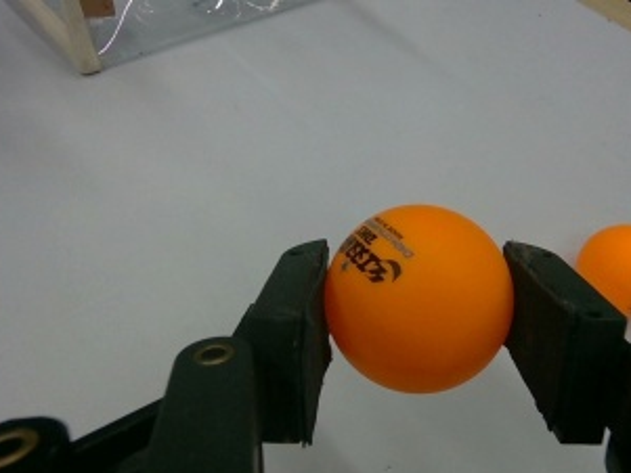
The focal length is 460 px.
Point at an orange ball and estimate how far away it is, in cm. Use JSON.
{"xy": [418, 287], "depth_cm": 6.9}
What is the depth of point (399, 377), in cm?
7.3
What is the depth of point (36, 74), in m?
0.249
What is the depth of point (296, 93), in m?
0.266
